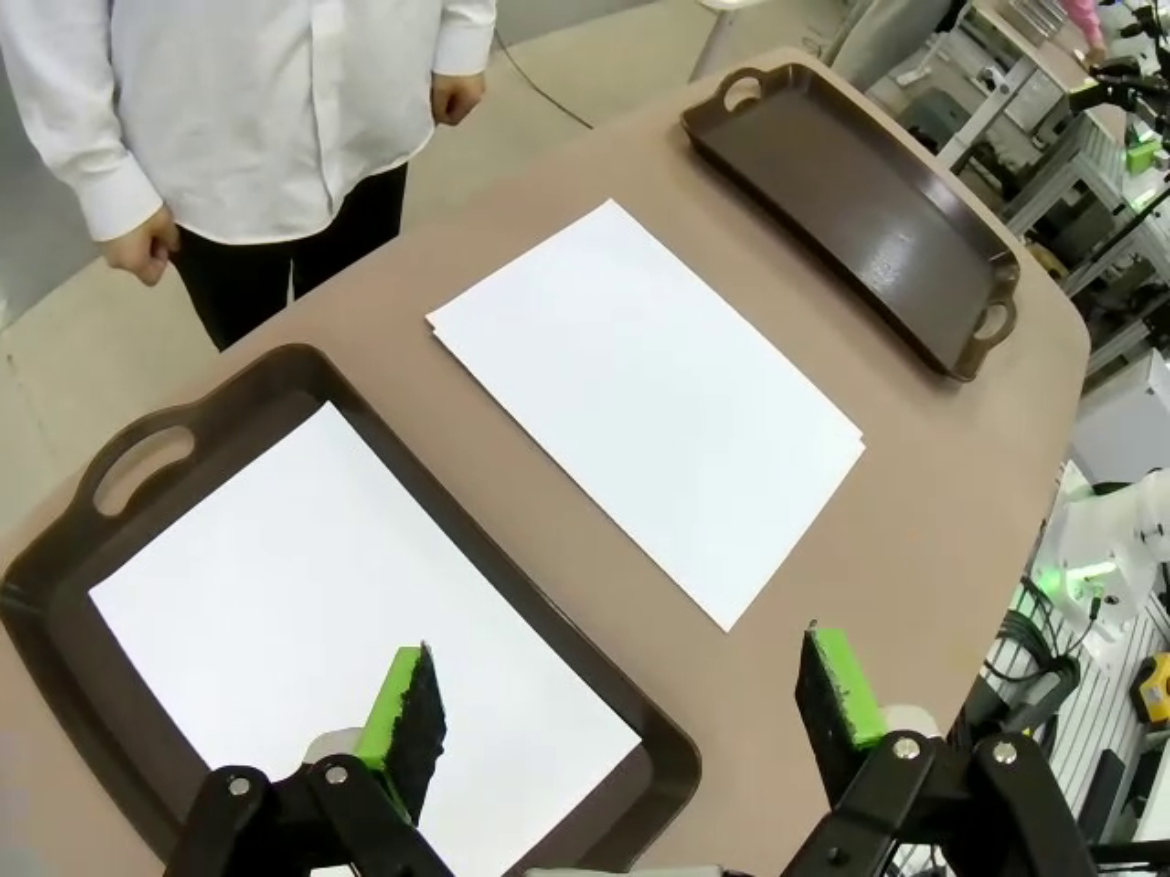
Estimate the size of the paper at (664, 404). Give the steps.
Actual size ≈ 30.7 cm
Edge pixels: (519, 259), (799, 538)
Size in pixels = √((799 - 519)² + (538 - 259)²) = 395 px
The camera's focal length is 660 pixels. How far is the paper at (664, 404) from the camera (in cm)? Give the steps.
Distance from the camera = focal length × actual size / size in pixels = 660 × 30.7 / 395 = 51.3 cm
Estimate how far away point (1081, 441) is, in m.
1.662
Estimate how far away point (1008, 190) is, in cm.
238.9
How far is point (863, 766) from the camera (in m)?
0.088
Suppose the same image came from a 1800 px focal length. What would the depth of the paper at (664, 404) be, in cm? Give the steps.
Distance from the camera = focal length × actual size / size in pixels = 1800 × 30.7 / 395 = 139.9 cm
